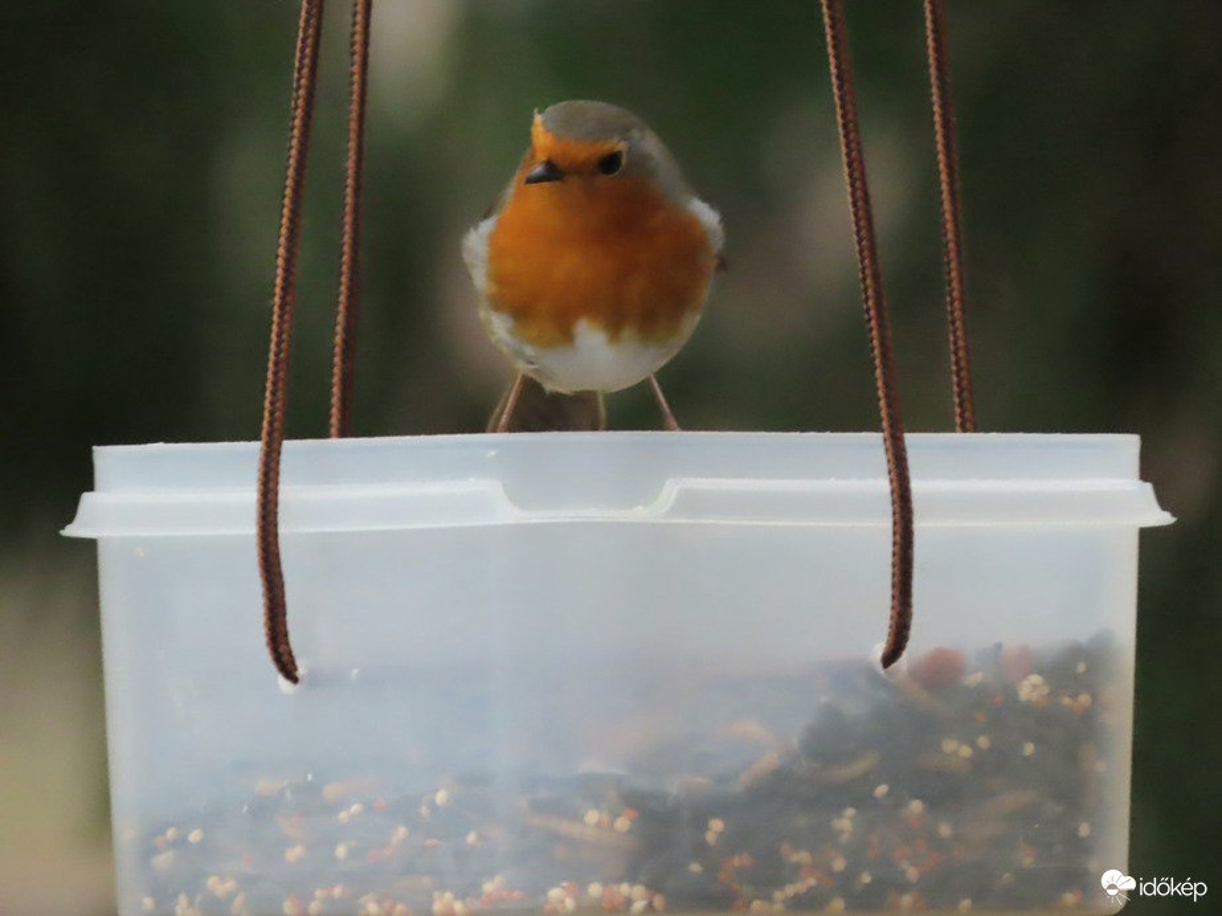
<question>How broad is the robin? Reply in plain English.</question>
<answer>Around 5.9cm, I'd say.</answer>
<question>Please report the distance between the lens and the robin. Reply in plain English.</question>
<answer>The robin sits about 43.9cm away.</answer>
